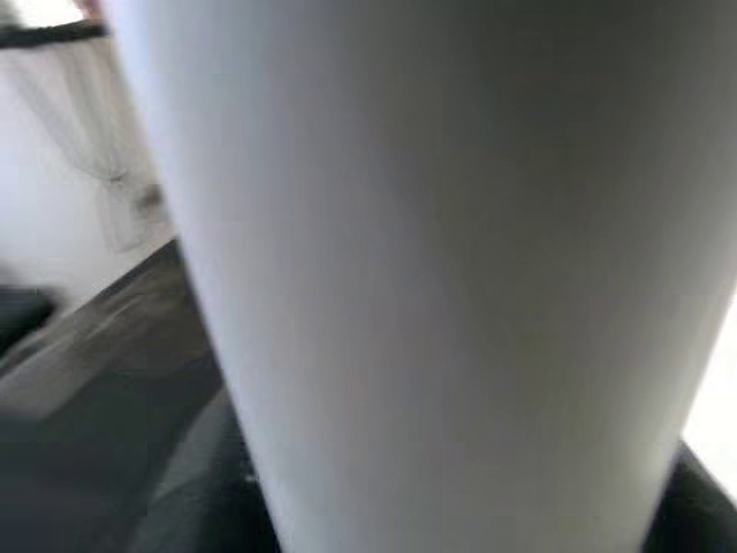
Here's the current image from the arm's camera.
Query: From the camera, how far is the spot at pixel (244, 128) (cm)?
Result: approx. 4 cm
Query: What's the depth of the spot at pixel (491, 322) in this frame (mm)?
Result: approx. 46 mm
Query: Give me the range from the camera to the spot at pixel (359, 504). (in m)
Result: approx. 0.06 m
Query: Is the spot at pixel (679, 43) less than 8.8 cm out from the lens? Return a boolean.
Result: true
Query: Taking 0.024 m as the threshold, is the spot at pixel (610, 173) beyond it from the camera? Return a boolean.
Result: true
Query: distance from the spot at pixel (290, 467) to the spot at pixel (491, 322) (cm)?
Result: approx. 3 cm
